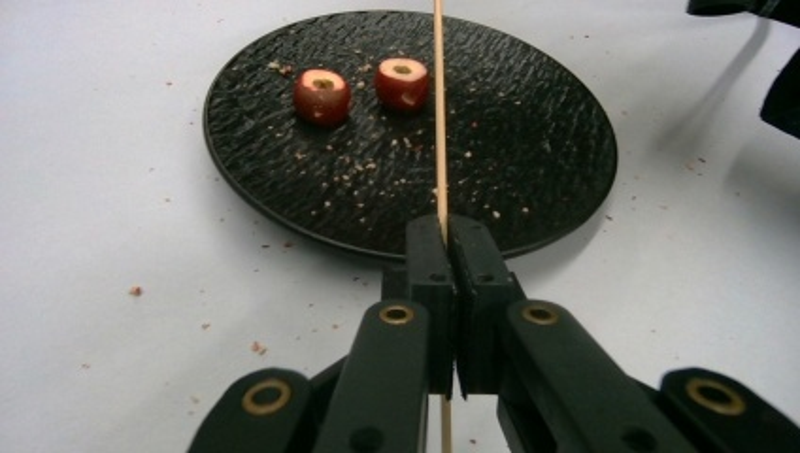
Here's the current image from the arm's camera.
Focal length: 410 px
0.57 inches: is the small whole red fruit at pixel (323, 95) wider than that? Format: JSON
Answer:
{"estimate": true}
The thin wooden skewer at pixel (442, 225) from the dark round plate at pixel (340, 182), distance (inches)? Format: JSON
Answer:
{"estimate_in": 3.5}
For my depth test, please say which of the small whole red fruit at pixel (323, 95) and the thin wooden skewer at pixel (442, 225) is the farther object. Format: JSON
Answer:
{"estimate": "small whole red fruit"}
